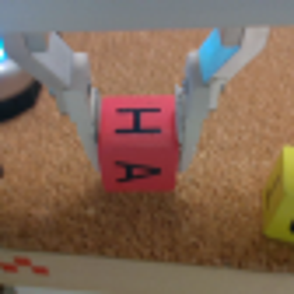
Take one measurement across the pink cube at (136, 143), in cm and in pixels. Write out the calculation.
Real size ≈ 3.7 cm
Opposite edges: (99, 143), (176, 143)
Size in the image = 176 − 99 = 77 px
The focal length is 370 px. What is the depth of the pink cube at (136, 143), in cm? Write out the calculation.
Depth = focal length × real size ÷ size in the image = 370 × 3.7 ÷ 77 = 17.8 cm
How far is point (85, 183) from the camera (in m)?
0.211
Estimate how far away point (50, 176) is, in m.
0.213
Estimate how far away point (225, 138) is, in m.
0.248
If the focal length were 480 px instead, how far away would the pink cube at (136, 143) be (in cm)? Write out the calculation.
Depth = focal length × real size ÷ size in the image = 480 × 3.7 ÷ 77 = 23.1 cm
